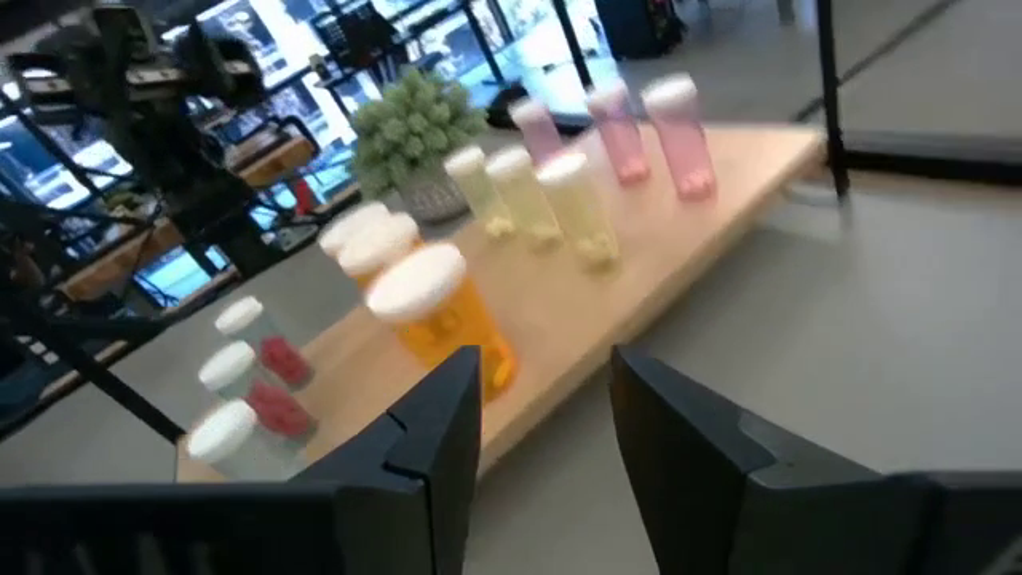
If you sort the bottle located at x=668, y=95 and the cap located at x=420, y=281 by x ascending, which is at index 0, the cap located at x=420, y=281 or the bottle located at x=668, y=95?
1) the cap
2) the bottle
1)
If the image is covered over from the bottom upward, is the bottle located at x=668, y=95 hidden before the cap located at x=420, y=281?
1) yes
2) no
2)
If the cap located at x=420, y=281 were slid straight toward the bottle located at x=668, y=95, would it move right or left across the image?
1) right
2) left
1)
